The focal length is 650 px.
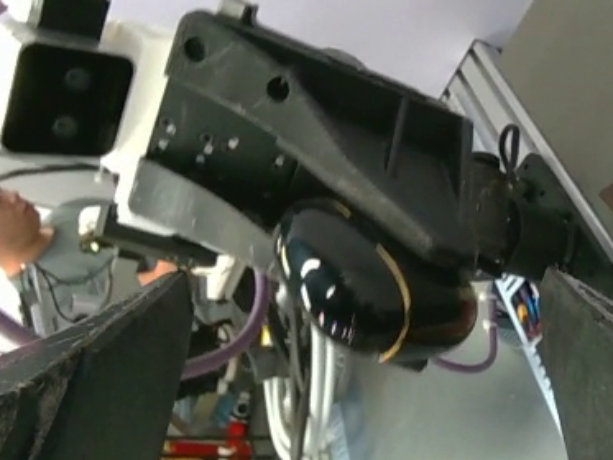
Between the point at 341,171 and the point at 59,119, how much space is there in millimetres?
113

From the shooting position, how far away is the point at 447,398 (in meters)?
0.645

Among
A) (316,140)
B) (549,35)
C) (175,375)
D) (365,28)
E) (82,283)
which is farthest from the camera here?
(82,283)

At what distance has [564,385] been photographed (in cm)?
12.6

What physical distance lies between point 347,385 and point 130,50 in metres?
0.698

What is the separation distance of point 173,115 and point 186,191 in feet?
0.092

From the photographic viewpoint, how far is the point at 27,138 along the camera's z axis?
0.749 ft

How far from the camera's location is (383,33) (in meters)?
0.720

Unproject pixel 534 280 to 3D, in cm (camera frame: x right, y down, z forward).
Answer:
(19.0, 4.2, 51.9)

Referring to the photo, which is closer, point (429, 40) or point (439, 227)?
point (439, 227)

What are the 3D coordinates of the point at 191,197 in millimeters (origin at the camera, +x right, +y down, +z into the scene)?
(-38, -11, 220)

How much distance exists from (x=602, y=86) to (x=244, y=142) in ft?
1.366

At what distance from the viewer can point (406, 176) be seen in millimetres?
181

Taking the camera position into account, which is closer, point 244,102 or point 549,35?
point 244,102

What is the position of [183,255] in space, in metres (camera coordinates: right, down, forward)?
(-0.102, 0.021, 0.561)

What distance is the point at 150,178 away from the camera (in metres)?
0.225

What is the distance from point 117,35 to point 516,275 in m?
0.381

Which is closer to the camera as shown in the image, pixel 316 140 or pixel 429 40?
pixel 316 140

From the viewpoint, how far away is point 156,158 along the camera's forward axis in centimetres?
23.3

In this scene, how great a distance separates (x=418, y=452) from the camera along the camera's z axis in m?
0.678

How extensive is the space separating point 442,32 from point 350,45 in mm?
108

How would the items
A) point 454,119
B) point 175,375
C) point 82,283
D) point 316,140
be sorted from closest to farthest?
point 175,375 → point 316,140 → point 454,119 → point 82,283

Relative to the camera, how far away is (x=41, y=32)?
0.722ft
